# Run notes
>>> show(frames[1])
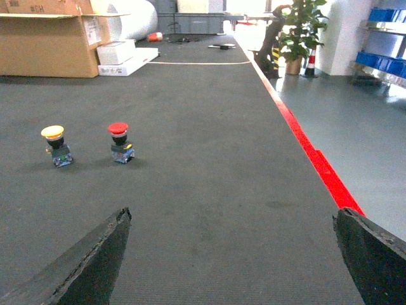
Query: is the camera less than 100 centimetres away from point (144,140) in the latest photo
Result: yes
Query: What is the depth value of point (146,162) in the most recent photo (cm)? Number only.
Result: 53.6
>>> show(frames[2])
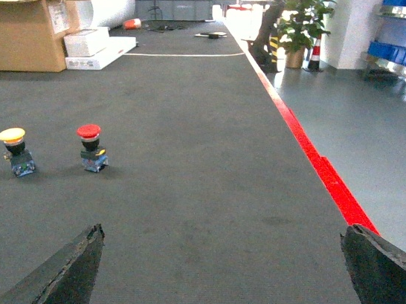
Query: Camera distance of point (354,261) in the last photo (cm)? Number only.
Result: 9.5
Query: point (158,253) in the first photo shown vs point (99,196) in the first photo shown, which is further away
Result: point (99,196) in the first photo shown
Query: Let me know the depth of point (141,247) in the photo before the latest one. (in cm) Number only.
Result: 34.9
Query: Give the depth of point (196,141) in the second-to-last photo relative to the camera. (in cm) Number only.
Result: 62.8
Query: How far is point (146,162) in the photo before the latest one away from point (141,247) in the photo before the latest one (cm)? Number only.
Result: 22.2
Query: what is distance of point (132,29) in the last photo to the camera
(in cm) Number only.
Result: 230.5
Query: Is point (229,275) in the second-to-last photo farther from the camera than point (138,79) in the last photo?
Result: no
